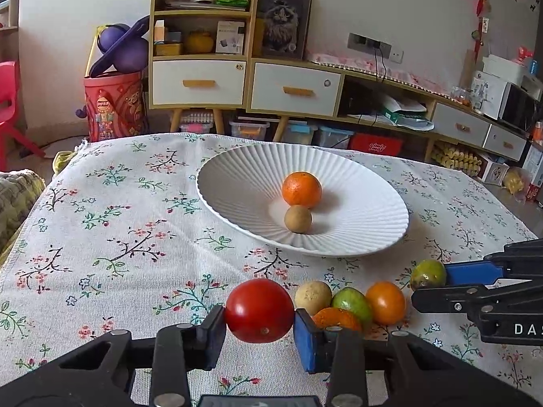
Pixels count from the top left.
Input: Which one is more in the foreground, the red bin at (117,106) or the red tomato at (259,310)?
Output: The red tomato is closest.
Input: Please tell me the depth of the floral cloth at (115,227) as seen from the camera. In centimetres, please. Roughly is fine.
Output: Depth: 26 centimetres.
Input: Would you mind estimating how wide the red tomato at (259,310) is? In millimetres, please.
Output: I'd estimate 34 millimetres.
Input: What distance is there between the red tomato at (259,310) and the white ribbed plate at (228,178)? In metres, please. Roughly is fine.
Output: Roughly 0.20 metres in a straight line.
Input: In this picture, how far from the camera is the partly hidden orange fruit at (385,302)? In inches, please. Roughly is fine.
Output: 8 inches, roughly.
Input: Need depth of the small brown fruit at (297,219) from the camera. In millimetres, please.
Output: It's roughly 271 millimetres from the lens.
